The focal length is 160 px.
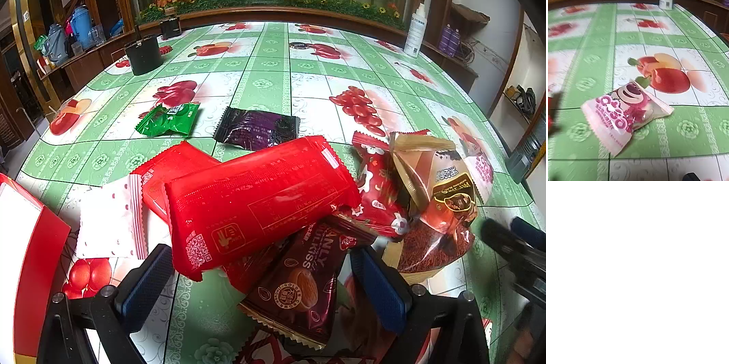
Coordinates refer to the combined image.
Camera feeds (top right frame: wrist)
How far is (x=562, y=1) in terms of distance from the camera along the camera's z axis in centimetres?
97.6

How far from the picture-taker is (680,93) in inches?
7.23

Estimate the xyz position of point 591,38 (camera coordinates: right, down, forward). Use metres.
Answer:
(-0.083, -0.100, 0.287)

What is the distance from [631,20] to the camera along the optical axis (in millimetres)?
371

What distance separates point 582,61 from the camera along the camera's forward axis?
0.736 feet

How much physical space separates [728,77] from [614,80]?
16.7 cm

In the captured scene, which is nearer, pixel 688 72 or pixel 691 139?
pixel 691 139

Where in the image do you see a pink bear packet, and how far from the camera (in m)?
(627, 114), 0.124 m

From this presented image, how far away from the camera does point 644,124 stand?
0.444ft

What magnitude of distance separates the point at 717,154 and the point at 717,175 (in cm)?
2.0

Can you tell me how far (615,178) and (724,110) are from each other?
0.139 metres

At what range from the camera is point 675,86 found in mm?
191

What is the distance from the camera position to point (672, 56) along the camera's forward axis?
24.6cm

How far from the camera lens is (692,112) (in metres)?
0.163

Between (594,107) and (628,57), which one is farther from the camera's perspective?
(628,57)

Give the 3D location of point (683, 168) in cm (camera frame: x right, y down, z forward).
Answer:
(3.7, 6.0, 11.7)

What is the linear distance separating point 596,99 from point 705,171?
10.8cm
